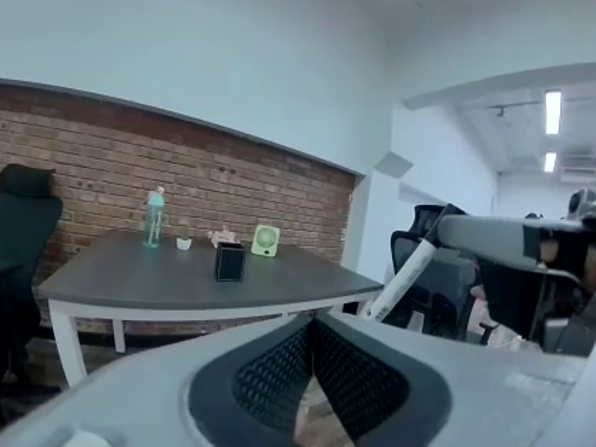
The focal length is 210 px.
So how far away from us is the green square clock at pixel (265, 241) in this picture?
around 115.3 cm
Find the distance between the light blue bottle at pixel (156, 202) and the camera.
around 82.9 cm
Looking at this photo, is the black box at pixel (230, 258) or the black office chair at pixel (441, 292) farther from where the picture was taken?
the black office chair
